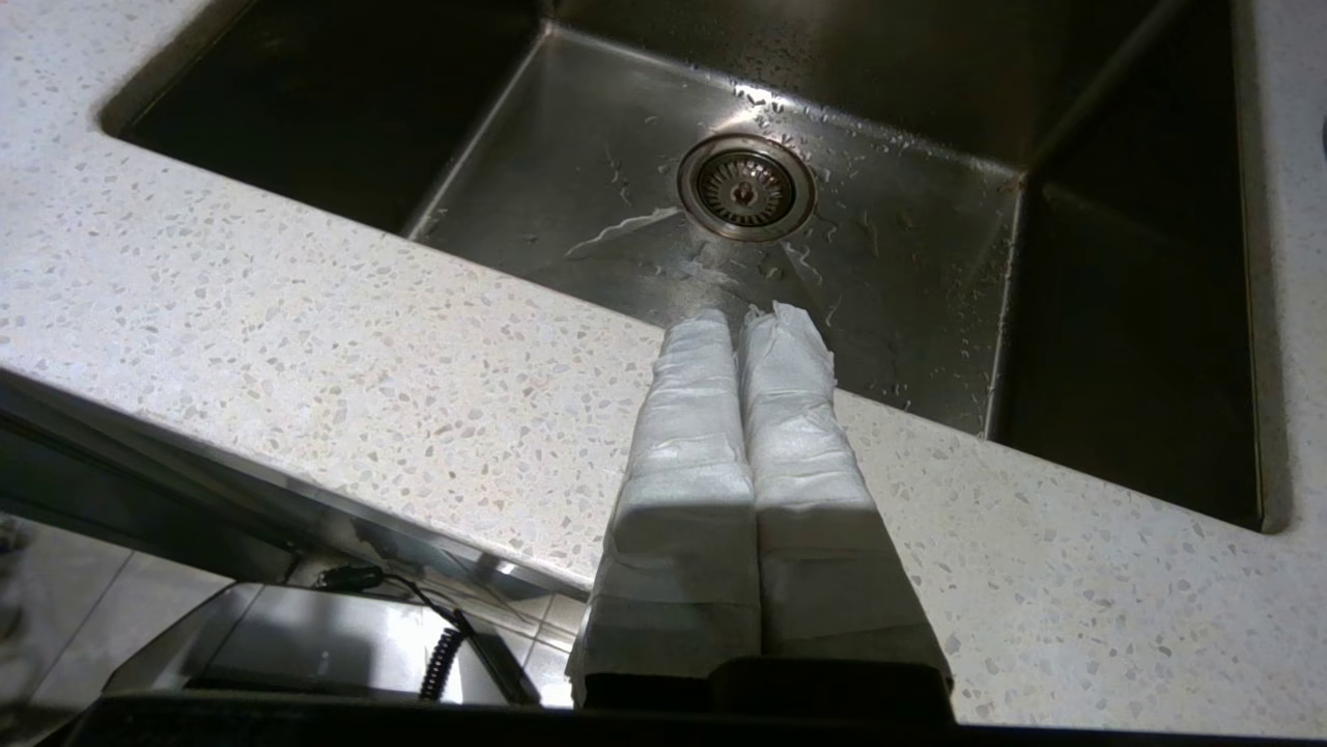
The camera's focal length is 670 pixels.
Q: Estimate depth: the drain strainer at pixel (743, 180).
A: approx. 22.8 in
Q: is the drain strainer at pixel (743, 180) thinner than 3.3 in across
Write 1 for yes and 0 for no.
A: 0
